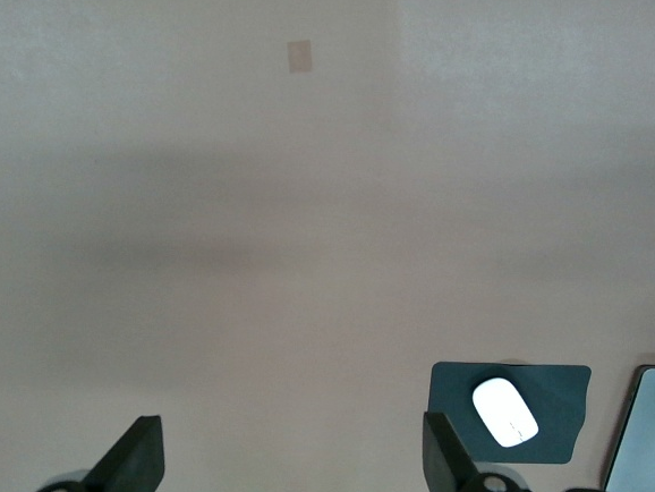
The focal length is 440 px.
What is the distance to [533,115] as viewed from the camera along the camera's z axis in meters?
0.464

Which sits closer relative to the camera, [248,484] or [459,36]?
[459,36]

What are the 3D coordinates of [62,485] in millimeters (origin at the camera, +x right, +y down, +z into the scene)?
(-66, 59, 106)

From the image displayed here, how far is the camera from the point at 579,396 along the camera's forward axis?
568 mm

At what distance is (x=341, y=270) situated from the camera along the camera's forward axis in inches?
20.49

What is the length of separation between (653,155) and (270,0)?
0.434 m

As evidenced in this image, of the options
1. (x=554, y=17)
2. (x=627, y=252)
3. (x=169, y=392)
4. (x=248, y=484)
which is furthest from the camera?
(x=248, y=484)

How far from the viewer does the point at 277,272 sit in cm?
52.2

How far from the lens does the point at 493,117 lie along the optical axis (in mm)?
465

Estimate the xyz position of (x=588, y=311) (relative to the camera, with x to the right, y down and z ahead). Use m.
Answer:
(0.318, 0.079, 0.532)

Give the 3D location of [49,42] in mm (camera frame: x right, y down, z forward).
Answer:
(-285, -209, 448)

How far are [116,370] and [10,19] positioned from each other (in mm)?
413

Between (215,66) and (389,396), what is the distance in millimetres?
447

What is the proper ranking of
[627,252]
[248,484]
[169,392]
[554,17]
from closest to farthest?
[554,17], [627,252], [169,392], [248,484]

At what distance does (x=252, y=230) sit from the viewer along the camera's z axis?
1.663 ft

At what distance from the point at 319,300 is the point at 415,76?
0.273 meters

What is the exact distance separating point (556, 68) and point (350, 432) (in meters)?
0.501

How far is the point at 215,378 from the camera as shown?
0.569m

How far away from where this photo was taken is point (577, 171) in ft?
1.578

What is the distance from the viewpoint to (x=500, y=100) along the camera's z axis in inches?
18.12

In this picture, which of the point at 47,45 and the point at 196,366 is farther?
the point at 196,366

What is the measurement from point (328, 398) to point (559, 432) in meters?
0.317

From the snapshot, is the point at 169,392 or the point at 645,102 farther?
the point at 169,392
